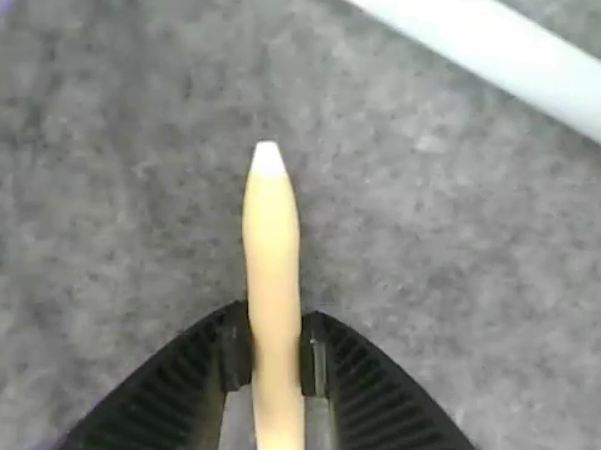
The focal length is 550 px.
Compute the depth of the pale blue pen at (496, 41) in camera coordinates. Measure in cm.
10.2

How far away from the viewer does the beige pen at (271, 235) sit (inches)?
4.2

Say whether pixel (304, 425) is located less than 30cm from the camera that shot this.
yep

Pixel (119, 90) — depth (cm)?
10.8

